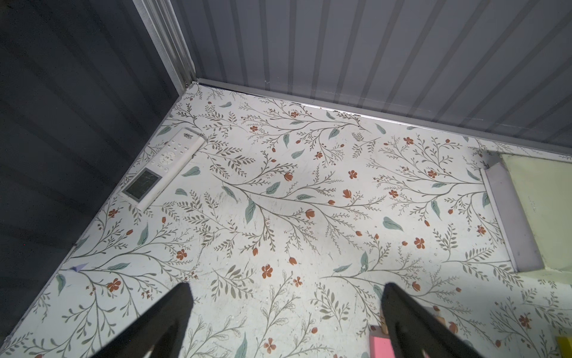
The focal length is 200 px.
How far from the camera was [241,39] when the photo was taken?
420 mm

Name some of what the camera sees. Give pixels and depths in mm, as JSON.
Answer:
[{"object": "floral table", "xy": [279, 185], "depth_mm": 352}]

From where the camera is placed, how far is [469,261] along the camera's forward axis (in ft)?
0.970

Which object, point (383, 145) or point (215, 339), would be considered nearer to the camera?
point (215, 339)

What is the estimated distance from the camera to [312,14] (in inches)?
13.91

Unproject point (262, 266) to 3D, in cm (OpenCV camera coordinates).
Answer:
(-3.4, 11.8, 28.8)

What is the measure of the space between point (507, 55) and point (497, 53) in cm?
1.7

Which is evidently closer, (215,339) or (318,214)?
(215,339)

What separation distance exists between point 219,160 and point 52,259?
0.965 ft

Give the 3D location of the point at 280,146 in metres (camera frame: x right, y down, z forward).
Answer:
(-0.011, -0.058, 0.391)

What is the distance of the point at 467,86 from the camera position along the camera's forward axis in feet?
1.261

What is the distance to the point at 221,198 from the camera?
1.110 ft

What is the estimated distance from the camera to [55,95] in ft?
0.929

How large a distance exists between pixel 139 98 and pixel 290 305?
1.515 ft

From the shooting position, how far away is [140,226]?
12.29 inches

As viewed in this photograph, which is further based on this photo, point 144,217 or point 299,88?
point 299,88

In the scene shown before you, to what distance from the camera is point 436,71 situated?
1.236ft

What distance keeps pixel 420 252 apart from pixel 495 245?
12.1cm
